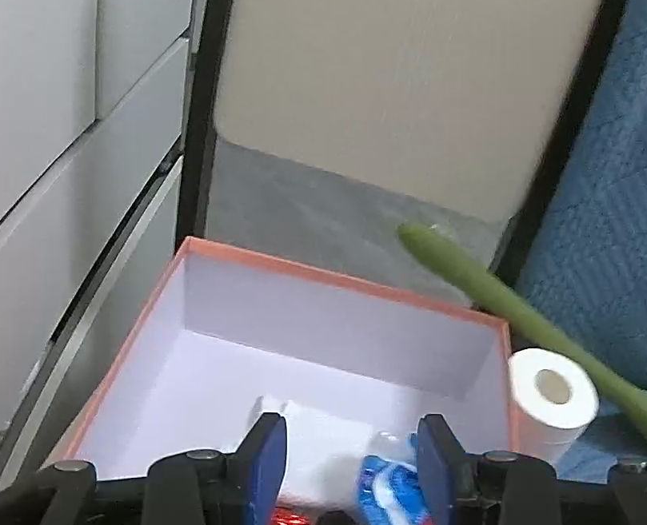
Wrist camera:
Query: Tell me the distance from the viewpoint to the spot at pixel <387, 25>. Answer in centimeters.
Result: I'd say 48 cm.
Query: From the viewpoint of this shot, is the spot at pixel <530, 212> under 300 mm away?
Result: nope
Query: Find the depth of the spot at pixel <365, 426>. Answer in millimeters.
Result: Depth: 560 mm.
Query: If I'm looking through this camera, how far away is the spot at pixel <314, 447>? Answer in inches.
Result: Looks like 21 in.
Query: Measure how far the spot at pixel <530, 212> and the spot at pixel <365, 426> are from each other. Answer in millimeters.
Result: Around 255 mm.
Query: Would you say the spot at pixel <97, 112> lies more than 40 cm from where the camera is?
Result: yep
